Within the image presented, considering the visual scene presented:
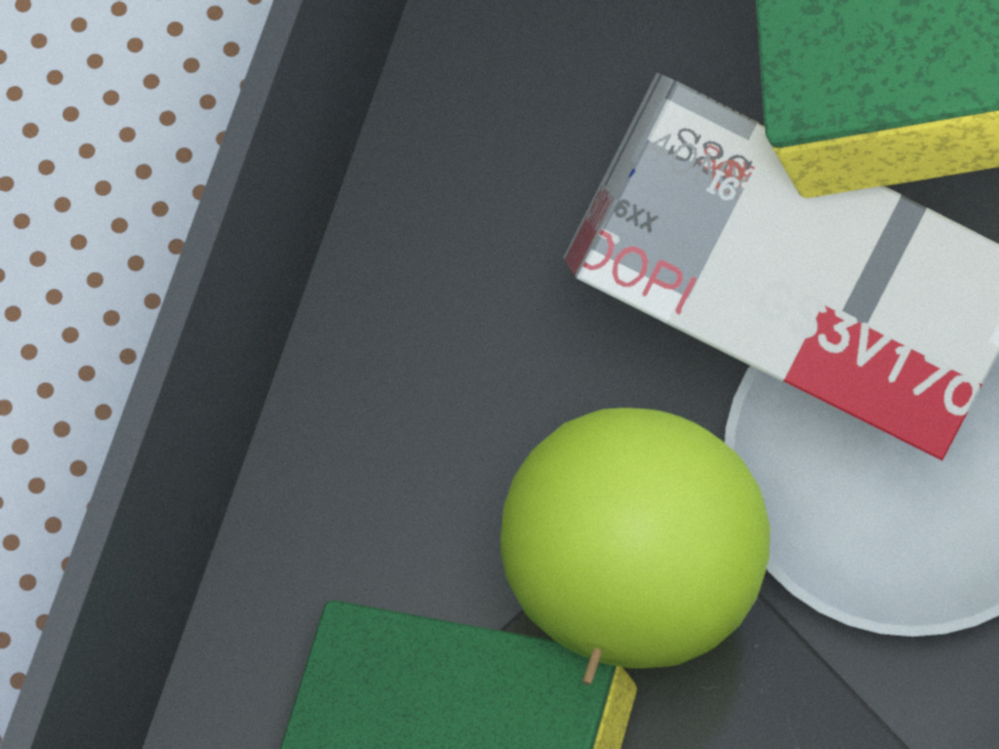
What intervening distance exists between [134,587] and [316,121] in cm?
15.9

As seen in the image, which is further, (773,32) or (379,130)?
(379,130)

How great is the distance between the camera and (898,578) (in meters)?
1.167

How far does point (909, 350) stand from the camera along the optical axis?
1095mm

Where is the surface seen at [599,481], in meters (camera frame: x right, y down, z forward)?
(0.028, 0.030, 1.061)

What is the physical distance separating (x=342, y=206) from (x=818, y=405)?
165mm

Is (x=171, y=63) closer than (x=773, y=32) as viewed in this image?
No

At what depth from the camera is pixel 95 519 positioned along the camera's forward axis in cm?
100.6

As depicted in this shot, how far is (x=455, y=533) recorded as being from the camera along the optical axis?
1178mm

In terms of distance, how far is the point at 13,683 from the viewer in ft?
3.829

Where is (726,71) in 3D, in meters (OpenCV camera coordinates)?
(0.073, -0.098, 1.226)

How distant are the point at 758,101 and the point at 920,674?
19.5 cm

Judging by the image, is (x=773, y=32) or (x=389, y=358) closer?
(x=773, y=32)

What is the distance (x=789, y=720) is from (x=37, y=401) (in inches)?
10.11

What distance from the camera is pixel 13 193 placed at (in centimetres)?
121.8

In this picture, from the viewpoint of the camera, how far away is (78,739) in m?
1.050

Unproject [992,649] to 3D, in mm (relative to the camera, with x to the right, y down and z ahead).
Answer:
(152, 84, 1165)

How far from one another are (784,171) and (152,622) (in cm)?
22.7

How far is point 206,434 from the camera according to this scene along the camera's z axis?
110.6cm

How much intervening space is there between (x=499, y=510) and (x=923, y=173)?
0.620 feet

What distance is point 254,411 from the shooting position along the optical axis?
46.32 inches
